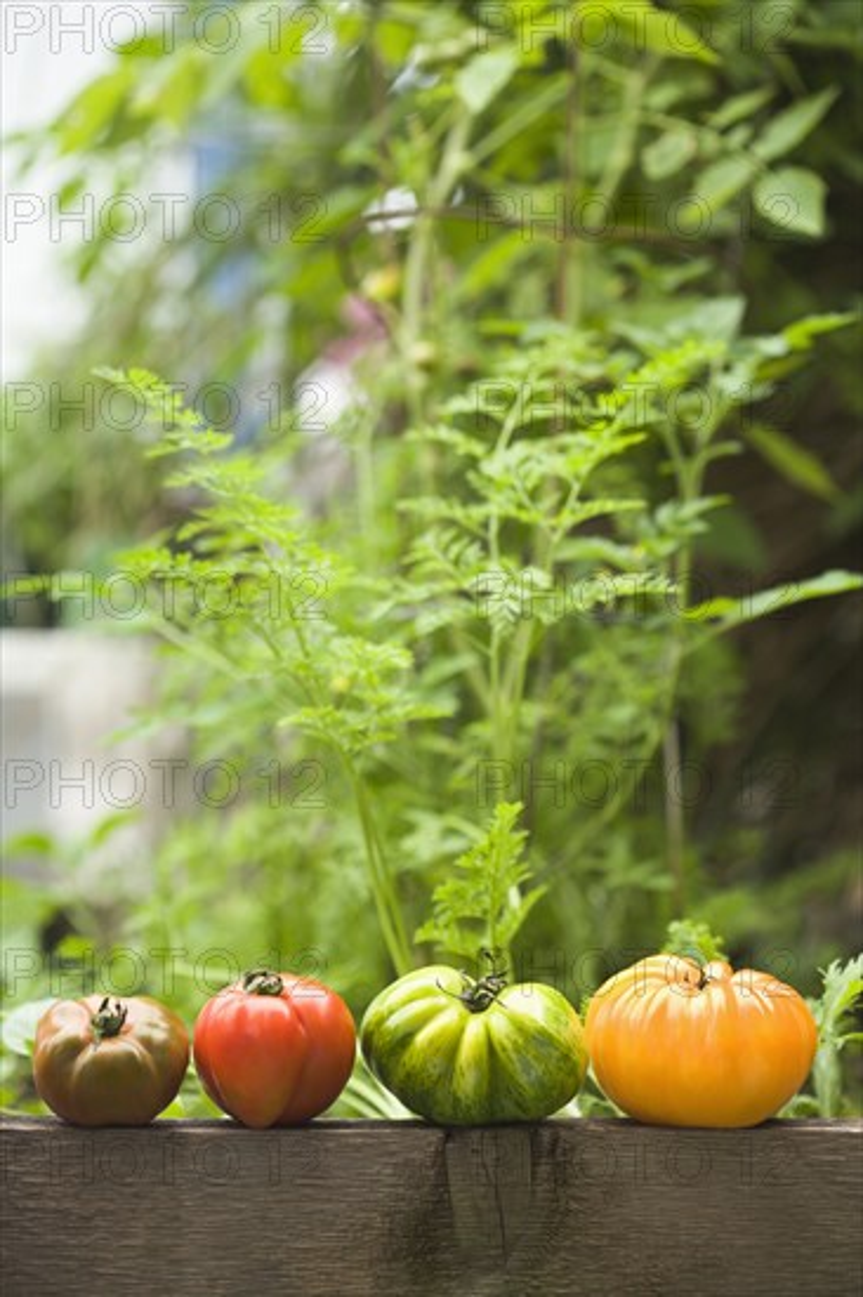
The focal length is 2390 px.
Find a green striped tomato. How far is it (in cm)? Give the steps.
Position in the image: (475, 1048)
Edge pixels: (361, 1031), (585, 1064)
Apparent size = √((585 - 361)² + (1064 - 1031)²) = 226 px
Physical size ≈ 9.7 cm
Depth = focal length × physical size / apparent size = 2390 × 9.7 / 226 = 102.6 cm
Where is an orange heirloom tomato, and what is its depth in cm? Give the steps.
Position in the image: (699, 1043)
Edge pixels: (588, 1034), (814, 1052)
Apparent size = √((814 - 588)² + (1052 - 1034)²) = 227 px
Physical size ≈ 9.7 cm
Depth = focal length × physical size / apparent size = 2390 × 9.7 / 227 = 102.1 cm
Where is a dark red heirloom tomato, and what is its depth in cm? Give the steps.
Position in the image: (274, 1048)
Edge pixels: (196, 1067), (354, 1029)
Apparent size = √((354 - 196)² + (1067 - 1029)²) = 163 px
Physical size ≈ 7.0 cm
Depth = focal length × physical size / apparent size = 2390 × 7.0 / 163 = 102.6 cm
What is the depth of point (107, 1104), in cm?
103.1
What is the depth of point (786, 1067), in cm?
101.9
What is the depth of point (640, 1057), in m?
1.02
